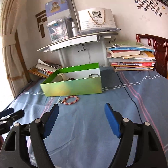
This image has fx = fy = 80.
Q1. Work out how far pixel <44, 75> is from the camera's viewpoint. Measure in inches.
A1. 23.8 inches, roughly.

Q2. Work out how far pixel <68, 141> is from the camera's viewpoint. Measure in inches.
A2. 6.3 inches, roughly.

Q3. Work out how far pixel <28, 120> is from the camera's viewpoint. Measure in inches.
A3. 9.4 inches, roughly.

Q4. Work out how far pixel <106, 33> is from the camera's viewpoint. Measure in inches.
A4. 12.3 inches, roughly.

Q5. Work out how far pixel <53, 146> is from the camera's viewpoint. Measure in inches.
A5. 5.8 inches, roughly.

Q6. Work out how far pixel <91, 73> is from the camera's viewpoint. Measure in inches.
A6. 18.9 inches, roughly.

